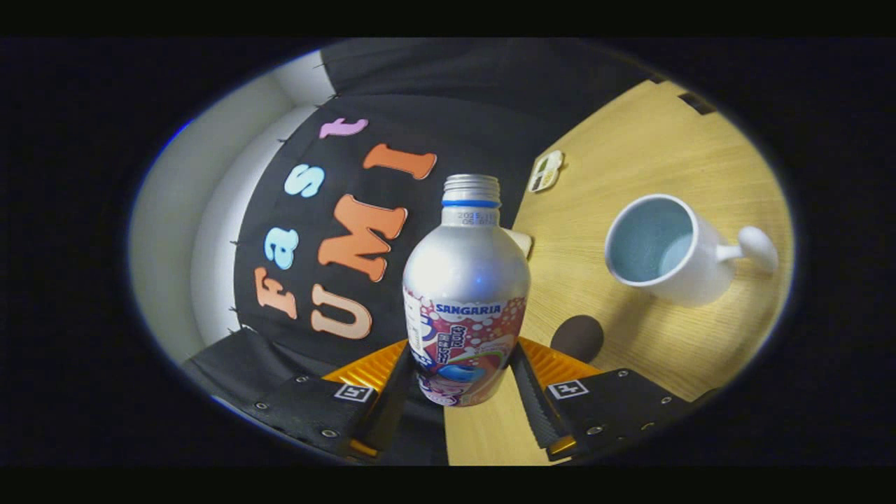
How wide does the hand have to open to take the bottle at <465, 294>? Roughly is fine. -> 58 mm
